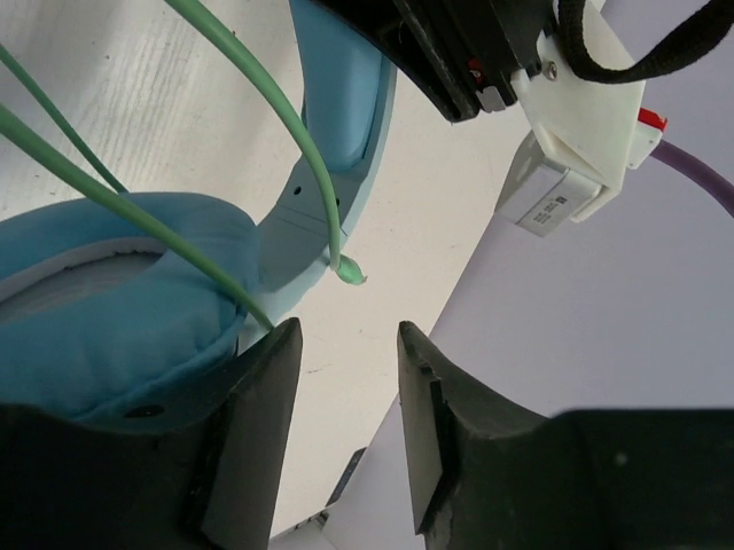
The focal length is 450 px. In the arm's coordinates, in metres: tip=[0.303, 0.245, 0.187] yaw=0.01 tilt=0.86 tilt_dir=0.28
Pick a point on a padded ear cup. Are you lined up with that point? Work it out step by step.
Padded ear cup: at (103, 308)
Spot straight below the gripper: (295, 295)
Gap right in the picture ≈ -0.060 m
Gap up in the picture ≈ 0.039 m (measured parallel to the ground, though from here the point appears below the landing spot)
Picture right, in the arm's axes = (cos(yaw), sin(yaw)) = (cos(0.01), sin(0.01)) = (1.000, 0.010)
Picture up, in the arm's axes = (-sin(yaw), cos(yaw)) = (-0.010, 1.000)
Move = gap right × picture right + gap up × picture up = -0.060 × (1.000, 0.010) + 0.039 × (-0.010, 1.000) = (-0.060, 0.038) m
New position = tip + move = (0.303, 0.245) + (-0.060, 0.038) = (0.243, 0.283) m
Distance to move = √((-0.060)² + 0.038²) = 0.071 m
Lined up (within 0.02 m)? 0.071 ≥ 0.02, so no
